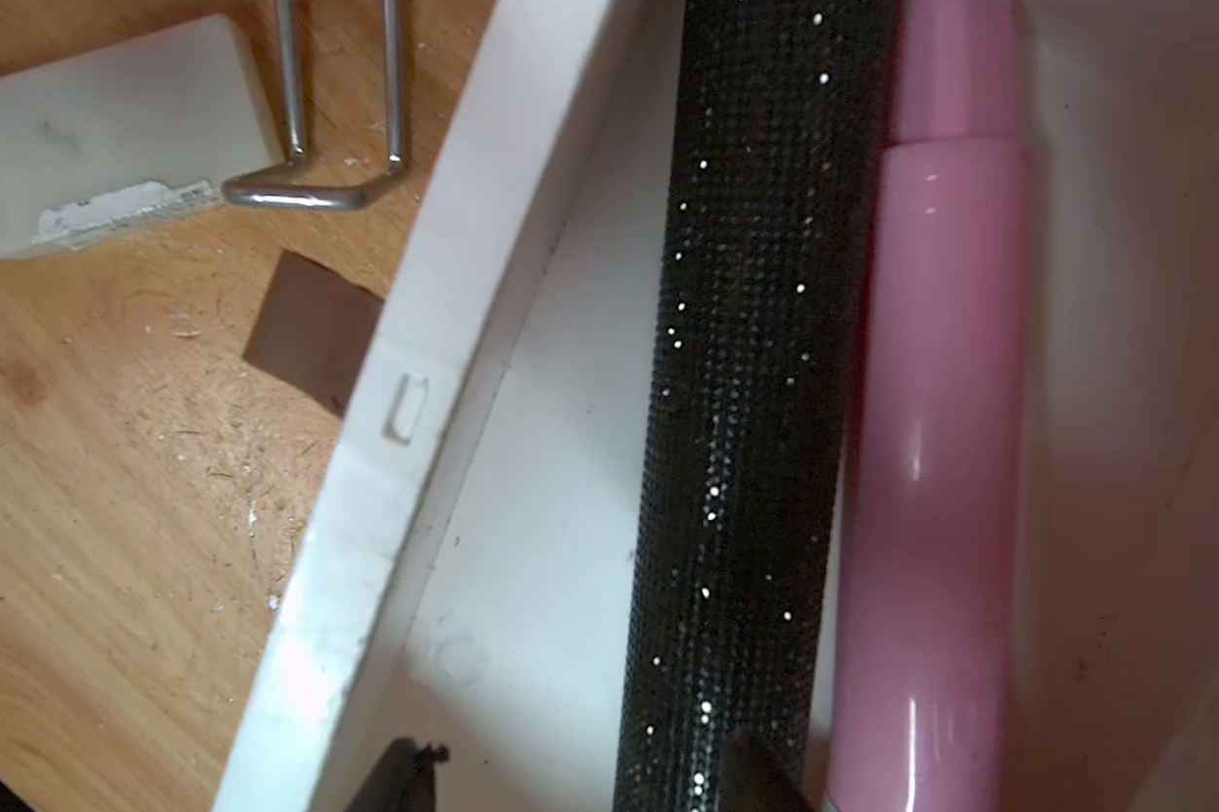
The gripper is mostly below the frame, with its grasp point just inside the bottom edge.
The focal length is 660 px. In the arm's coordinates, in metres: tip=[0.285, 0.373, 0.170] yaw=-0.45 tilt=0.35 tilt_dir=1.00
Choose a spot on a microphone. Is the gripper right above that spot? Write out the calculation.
Microphone: pixel (752, 352)
Where the gripper would land: (562, 493)
Error right in the image: about 0.035 m
Error up in the image: about 0.055 m
Image right, in the arm's axes = (cos(yaw), sin(yaw)) = (cos(-0.45), sin(-0.45)) = (0.900, -0.435)
Image up, in the arm's axes = (-sin(yaw), cos(yaw)) = (0.435, 0.900)
Move = error right * image right + error up * image up = 0.035 * (0.900, -0.435) + 0.055 * (0.435, 0.900) = (0.055, 0.034) m
New position = tip + move = (0.285, 0.373) + (0.055, 0.034) = (0.340, 0.407) m
Length of the move = sqrt(0.055^2 + 0.034^2) = 0.065 m
Lined up (within 0.02 m)? 0.065 >= 0.02, so no
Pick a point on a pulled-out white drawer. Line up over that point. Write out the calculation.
Pulled-out white drawer: pixel (365, 535)
Where the gripper would land: (562, 493)
Error right in the image: about -0.032 m
Error up in the image: about 0.031 m (measured in the arm's xy plane; from this camera angle, the point appears below the landing spot)
Image right, in the arm's axes = (cos(yaw), sin(yaw)) = (cos(-0.45), sin(-0.45)) = (0.900, -0.435)
Image up, in the arm's axes = (-sin(yaw), cos(yaw)) = (0.435, 0.900)
Move = error right * image right + error up * image up = -0.032 * (0.900, -0.435) + 0.031 * (0.435, 0.900) = (-0.015, 0.042) m
New position = tip + move = (0.285, 0.373) + (-0.015, 0.042) = (0.270, 0.415) m
Length of the move = sqrt((-0.015)^2 + 0.042^2) = 0.045 m
Lined up already (within 0.02 m)? 0.045 >= 0.02, so no
